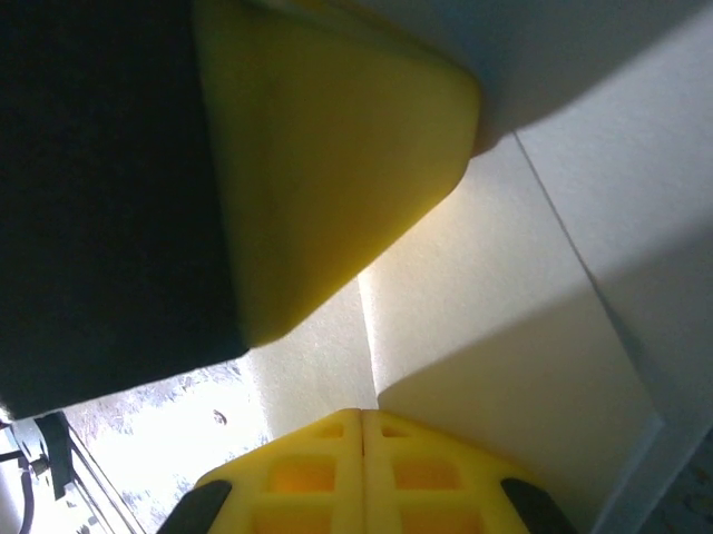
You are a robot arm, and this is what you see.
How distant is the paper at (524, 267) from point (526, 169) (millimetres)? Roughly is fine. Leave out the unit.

14

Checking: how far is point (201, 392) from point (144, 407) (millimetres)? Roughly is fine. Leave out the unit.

51

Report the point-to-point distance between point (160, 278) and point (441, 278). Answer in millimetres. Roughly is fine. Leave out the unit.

46

